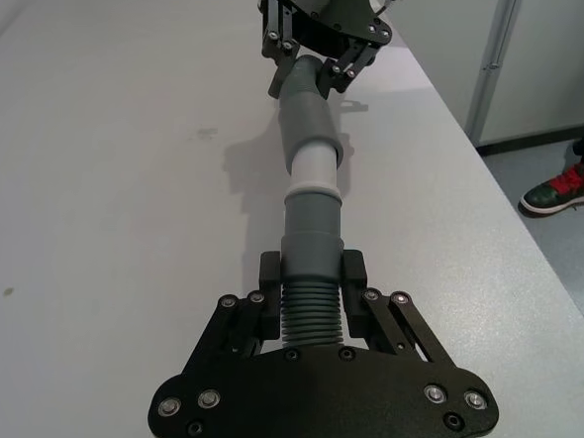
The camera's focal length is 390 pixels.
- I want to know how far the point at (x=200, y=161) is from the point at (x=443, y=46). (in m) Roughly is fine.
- Just about 0.89 meters.
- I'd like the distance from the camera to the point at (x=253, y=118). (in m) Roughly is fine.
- It's 0.34 meters away.
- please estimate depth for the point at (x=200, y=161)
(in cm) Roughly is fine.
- Around 31 centimeters.
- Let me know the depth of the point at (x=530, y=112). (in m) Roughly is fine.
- Roughly 1.17 meters.
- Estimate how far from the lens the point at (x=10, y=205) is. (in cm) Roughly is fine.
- Roughly 30 centimeters from the viewpoint.
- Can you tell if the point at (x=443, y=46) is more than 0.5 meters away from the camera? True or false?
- true
